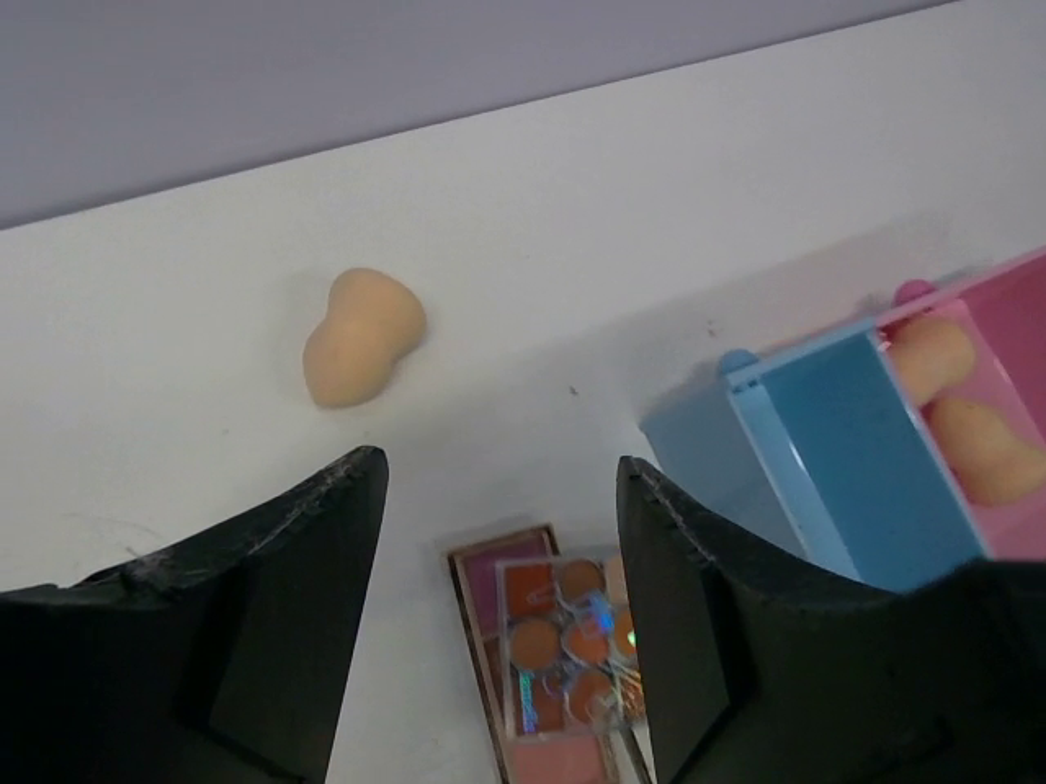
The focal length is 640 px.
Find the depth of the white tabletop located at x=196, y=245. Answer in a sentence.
From the viewpoint of this photo, the white tabletop is 261mm away.
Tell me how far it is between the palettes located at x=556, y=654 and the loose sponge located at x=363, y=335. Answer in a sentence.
Measured in 3D, the distance from the palettes to the loose sponge is 139mm.
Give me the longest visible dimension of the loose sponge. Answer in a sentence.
The overall length of the loose sponge works out to 56mm.
